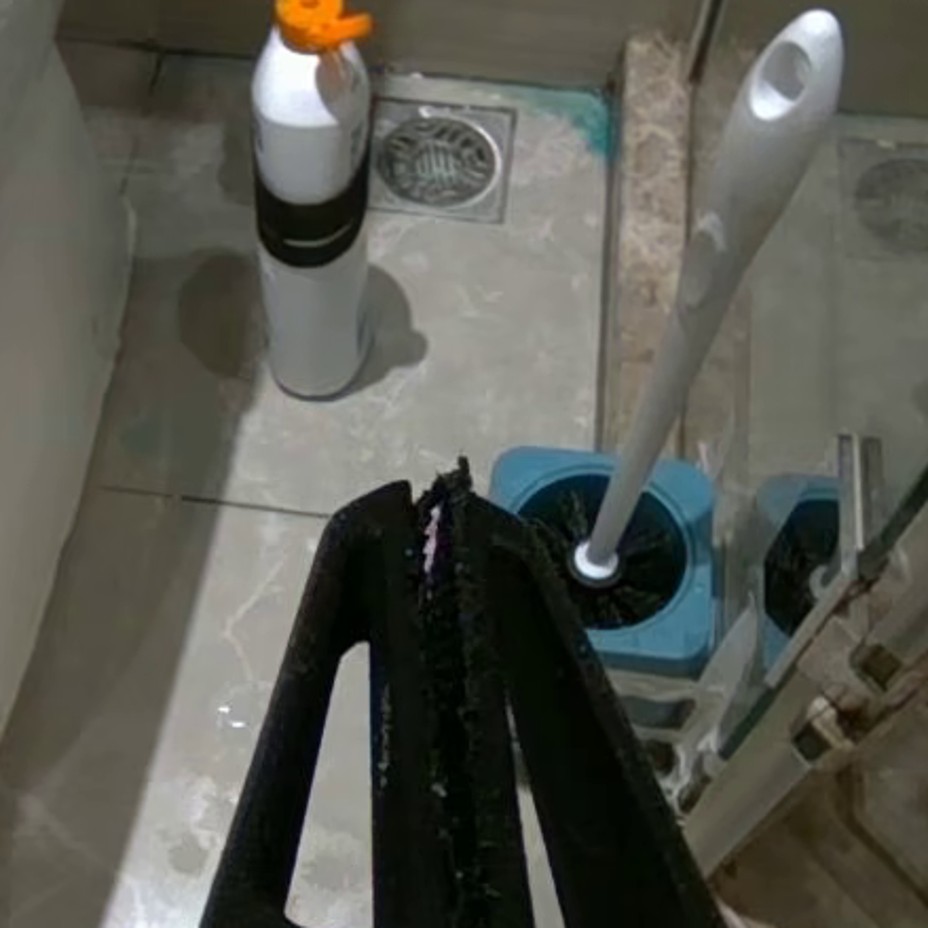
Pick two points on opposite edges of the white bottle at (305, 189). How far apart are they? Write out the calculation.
Real size ≈ 5.6 cm
Opposite edges: (256, 189), (366, 189)
Size in the image = 366 - 256 = 110 px
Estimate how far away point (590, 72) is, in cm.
89.7
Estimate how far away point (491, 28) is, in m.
0.88
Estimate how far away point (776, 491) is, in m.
0.50
